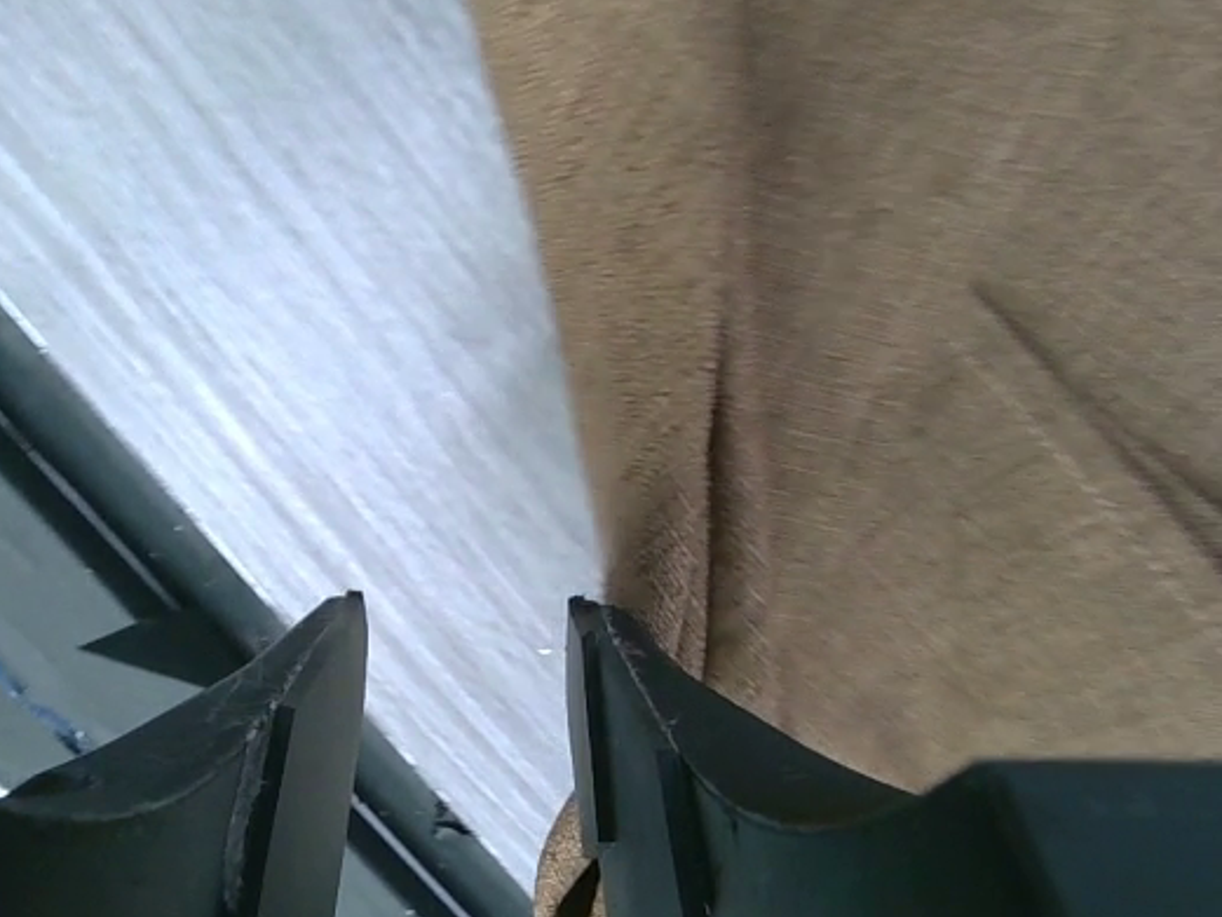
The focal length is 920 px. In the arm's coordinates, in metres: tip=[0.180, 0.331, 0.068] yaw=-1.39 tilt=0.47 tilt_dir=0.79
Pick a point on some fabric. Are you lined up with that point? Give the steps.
Fabric: pixel (885, 207)
Spot straight below the gripper: (543, 478)
Gap right in the picture ≈ 0.057 m
Gap up in the picture ≈ 0.060 m
Picture right, in the arm's axes = (cos(yaw), sin(yaw)) = (cos(-1.39), sin(-1.39)) = (0.180, -0.984)
Picture up, in the arm's axes = (-sin(yaw), cos(yaw)) = (0.984, 0.180)
Move = gap right × picture right + gap up × picture up = 0.057 × (0.180, -0.984) + 0.060 × (0.984, 0.180) = (0.069, -0.045) m
Target = tip + move = (0.180, 0.331) + (0.069, -0.045) = (0.249, 0.286) m
Length of the move = √(0.069² + (-0.045)²) = 0.082 m
Lined up (within 0.02 m)? 0.082 ≥ 0.02, so no
